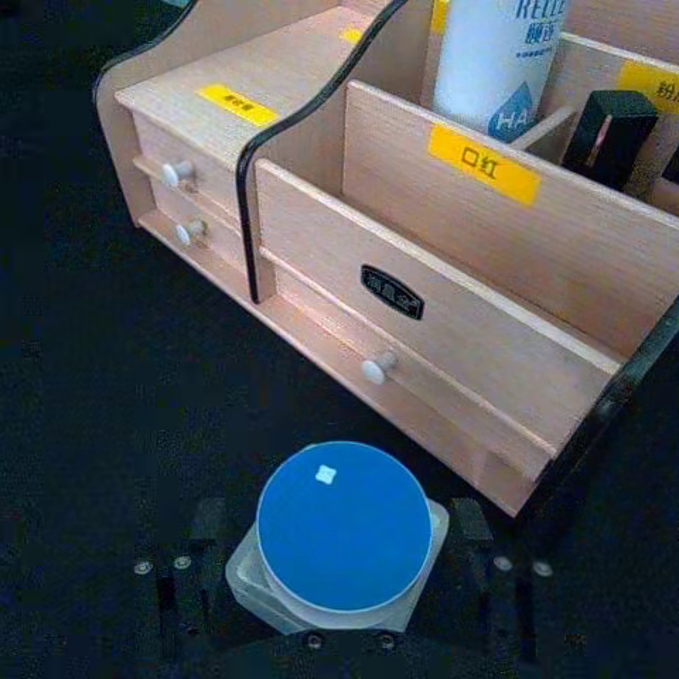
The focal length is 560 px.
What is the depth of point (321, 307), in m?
0.27
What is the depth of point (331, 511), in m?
0.17
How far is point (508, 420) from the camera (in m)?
0.20
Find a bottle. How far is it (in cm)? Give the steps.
Location: (500, 48)
Endpoints: (443, 43), (548, 74)
Apparent size = sqrt((548 - 443)^2 + (74 - 43)^2) = 109 px
Real size ≈ 4.2 cm
Depth = focal length * real size / apparent size = 560 * 4.2 / 109 = 21.6 cm
